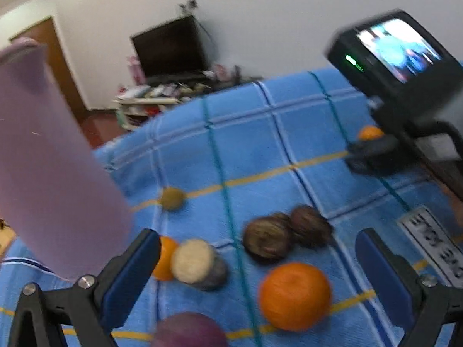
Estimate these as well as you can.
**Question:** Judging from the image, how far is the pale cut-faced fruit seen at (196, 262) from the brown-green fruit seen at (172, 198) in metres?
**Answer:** 0.102

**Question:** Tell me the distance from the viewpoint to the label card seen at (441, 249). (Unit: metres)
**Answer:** 0.140

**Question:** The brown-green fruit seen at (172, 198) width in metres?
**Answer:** 0.027

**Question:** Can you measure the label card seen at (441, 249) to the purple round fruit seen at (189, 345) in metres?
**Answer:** 0.193

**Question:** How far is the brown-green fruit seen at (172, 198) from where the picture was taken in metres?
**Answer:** 0.235

